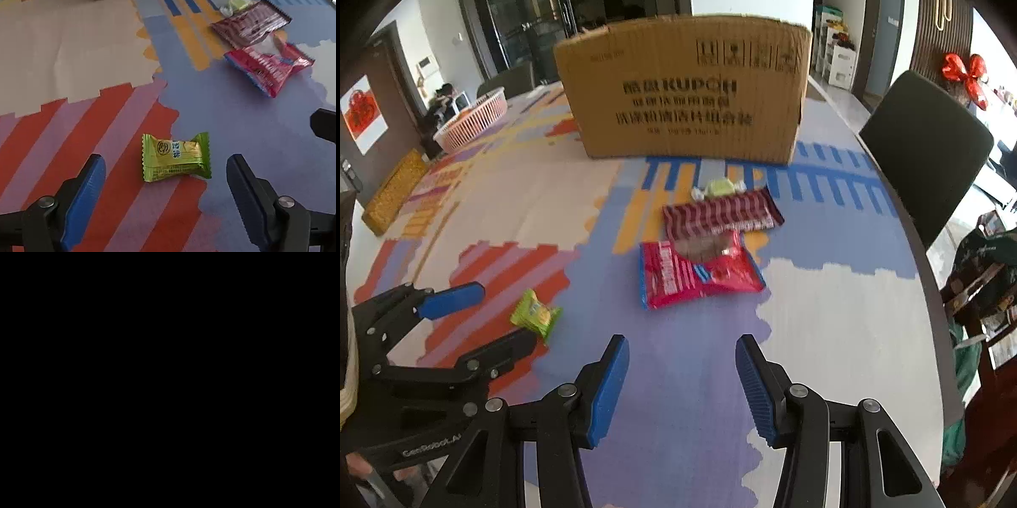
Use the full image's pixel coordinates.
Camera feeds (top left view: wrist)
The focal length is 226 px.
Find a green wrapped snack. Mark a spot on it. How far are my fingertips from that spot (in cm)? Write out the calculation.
Where the fingertips would meet: pixel (165, 159), depth: about 13.1 cm
Green wrapped snack: pixel (176, 158), depth: about 13.7 cm
Ahead = object depth - fingertip depth = 13.7 - 13.1 = 0.6 cm
Right of the fingertips: about 0.7 cm
Down from the fingertips: about 0.1 cm
Total distance = sqrt(ahead^2 + right^2 + down^2) = sqrt(0.6^2 + 0.7^2 + 0.1^2) = 0.9 cm
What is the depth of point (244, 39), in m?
0.20
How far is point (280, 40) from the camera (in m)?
0.20
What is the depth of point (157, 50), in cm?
20.0
